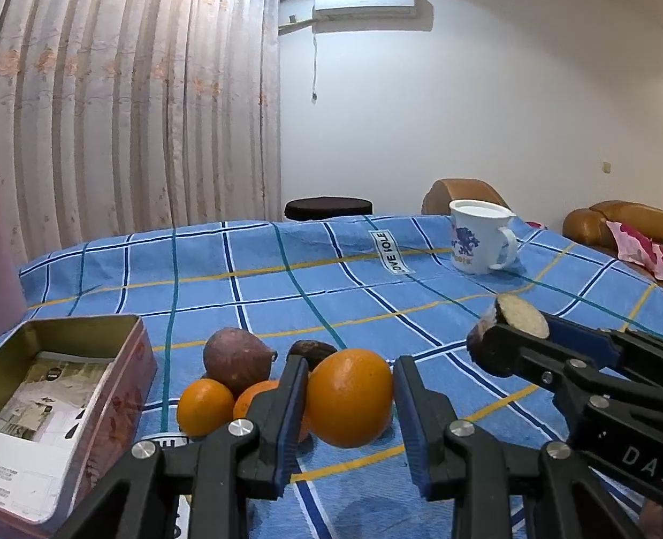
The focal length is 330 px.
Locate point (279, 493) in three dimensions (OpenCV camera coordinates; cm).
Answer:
(-1.3, 5.3, 6.4)

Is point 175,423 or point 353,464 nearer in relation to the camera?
point 353,464

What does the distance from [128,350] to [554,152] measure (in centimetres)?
296.3

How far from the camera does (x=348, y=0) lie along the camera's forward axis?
1959mm

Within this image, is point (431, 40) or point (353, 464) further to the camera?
point (431, 40)

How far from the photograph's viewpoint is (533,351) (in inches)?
4.43

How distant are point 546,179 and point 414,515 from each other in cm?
286.5

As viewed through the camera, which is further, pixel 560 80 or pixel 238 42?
pixel 560 80

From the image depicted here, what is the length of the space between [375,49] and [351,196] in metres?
1.282

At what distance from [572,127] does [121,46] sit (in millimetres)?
3102

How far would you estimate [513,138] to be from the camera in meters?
2.206

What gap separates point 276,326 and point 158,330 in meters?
0.126

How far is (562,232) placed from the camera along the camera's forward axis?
2314mm

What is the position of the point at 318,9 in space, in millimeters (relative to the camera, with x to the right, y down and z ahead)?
(-138, -2108, 2055)

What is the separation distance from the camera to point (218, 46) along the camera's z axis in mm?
1554

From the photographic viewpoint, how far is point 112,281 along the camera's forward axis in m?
0.388

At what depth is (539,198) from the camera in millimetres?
2298

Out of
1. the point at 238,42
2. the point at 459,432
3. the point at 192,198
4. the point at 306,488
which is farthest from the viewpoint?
the point at 238,42

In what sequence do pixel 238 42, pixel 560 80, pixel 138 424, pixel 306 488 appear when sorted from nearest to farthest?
1. pixel 306 488
2. pixel 138 424
3. pixel 238 42
4. pixel 560 80

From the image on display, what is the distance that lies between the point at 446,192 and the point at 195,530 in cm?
164.5

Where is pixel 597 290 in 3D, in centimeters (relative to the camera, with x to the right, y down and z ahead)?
(34.3, 2.4, 32.2)

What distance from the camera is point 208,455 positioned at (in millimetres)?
65

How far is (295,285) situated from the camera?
0.413 meters
